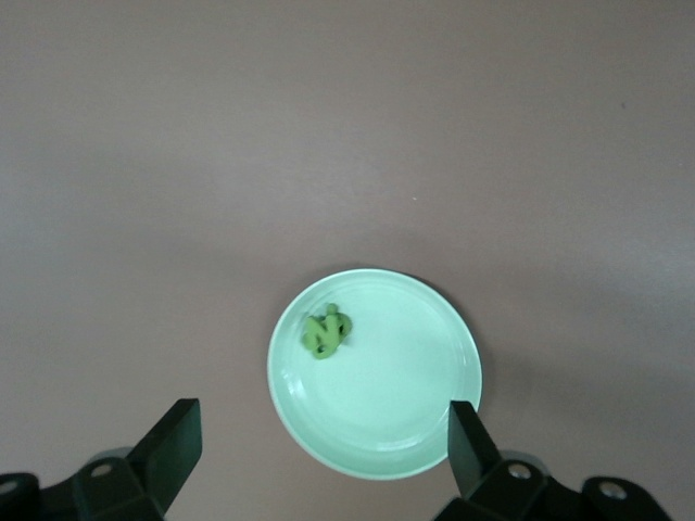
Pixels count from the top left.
How far from the camera would you say pixel (560,312) is?
about 372 mm

How far from the camera would you say pixel (3,156) is?
about 485 mm

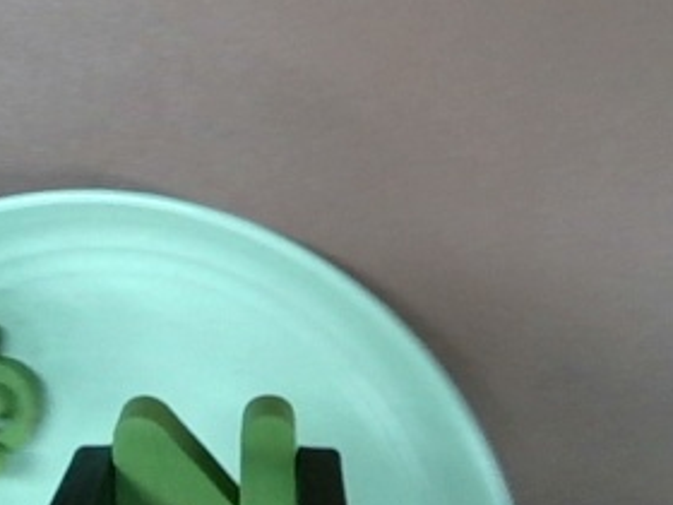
How far from the camera would you say pixel (3,68) is?
about 232 mm

How far from the camera would you say pixel (97,282) is?
about 229 mm

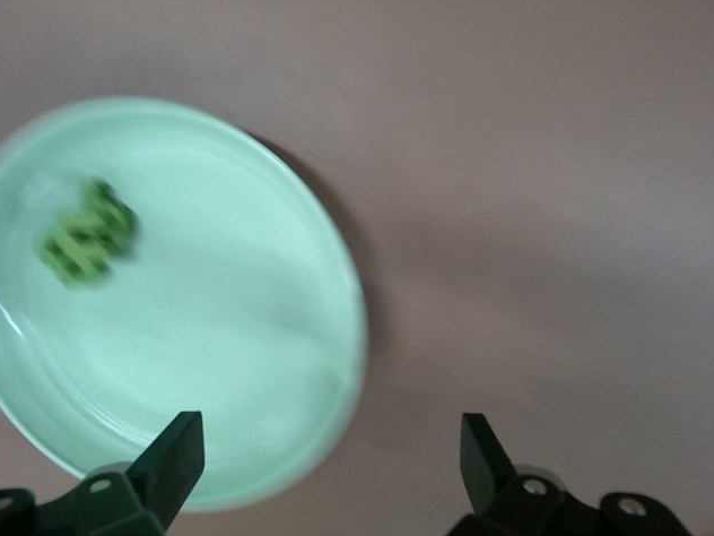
How far from the camera would you say pixel (109,455) is?
about 236 mm

How far from the camera would you say pixel (289,483) is?
about 246 mm

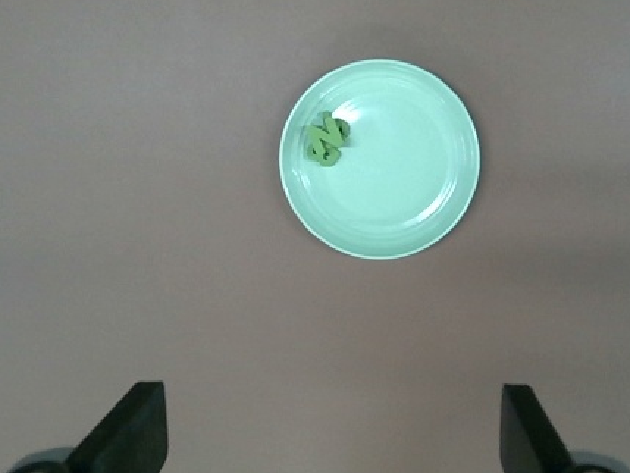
How far from the camera would you say pixel (320,225) is?
about 591 mm

How far from the camera would you say pixel (297,187) is?
about 588 mm

